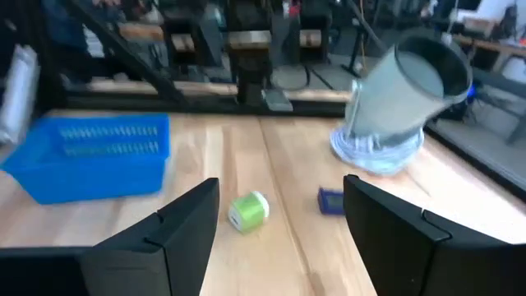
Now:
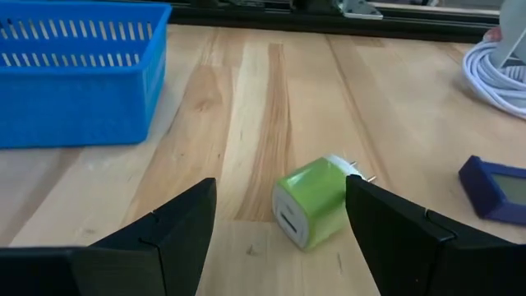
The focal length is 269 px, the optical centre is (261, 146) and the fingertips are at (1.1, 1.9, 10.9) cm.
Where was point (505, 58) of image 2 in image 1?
[348, 133]
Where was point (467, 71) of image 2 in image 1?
[332, 141]
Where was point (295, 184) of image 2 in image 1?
[237, 203]
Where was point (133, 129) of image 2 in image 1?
[156, 185]
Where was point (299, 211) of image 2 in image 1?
[239, 216]
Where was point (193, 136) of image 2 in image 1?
[184, 188]
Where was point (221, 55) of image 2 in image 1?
[193, 138]
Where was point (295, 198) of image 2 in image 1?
[237, 210]
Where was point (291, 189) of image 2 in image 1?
[235, 205]
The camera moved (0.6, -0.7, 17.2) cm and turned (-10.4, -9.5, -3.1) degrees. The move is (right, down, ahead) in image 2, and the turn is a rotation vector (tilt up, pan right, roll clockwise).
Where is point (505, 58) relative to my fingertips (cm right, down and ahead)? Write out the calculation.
Match in image 1: (348, 133)
Lens distortion: small
With the camera's turn undone = (348, 133) rotated by (10.4, 9.5, 3.1) degrees = (406, 87)
Disparity in x = 406 - 505 = -99 px
Pixels from centre = 406 - 261 = 145 px
Depth = (focal length * move right - pixels from centre * move ahead) / disparity = (269 * 0.6 - 145 * 17.2) / (-99) = (161.4 - 2494) / (-99) = -2332.6 / (-99) = 23.6 cm
Right of the camera ~ 21.7 cm
Down from the camera ~ -7.7 cm
Offset = (right, down, depth) - fingertips = (21.7, -7.7, 23.6) - (1.1, 1.9, 10.9) = (20.6, -9.6, 12.7) cm
If I closed now, would that point be between the fingertips? no
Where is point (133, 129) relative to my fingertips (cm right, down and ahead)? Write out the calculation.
Match in image 1: (156, 185)
Lens distortion: small
With the camera's turn undone = (156, 185) rotated by (10.4, 9.5, 3.1) degrees = (205, 131)
Disparity in x = 205 - 133 = 72 px
Pixels from centre = 205 - 261 = -56 px
Depth = (focal length * move right - pixels from centre * move ahead) / disparity = (269 * 0.6 - (-56) * 17.2) / 72 = (161.4 - (-963.2)) / 72 = 1124.6 / 72 = 15.6 cm
Right of the camera = (x - centre x) * depth / focal length = (133 - 261) * 15.6 / 269 = -7.4 cm
Down from the camera = (y - centre y) * depth / focal length = (129 - 146) * 15.6 / 269 = -1.0 cm
Offset = (right, down, depth) - fingertips = (-7.4, -1.0, 15.6) - (1.1, 1.9, 10.9) = (-8.5, -2.9, 4.7) cm
If I closed now, would that point be between the fingertips? no
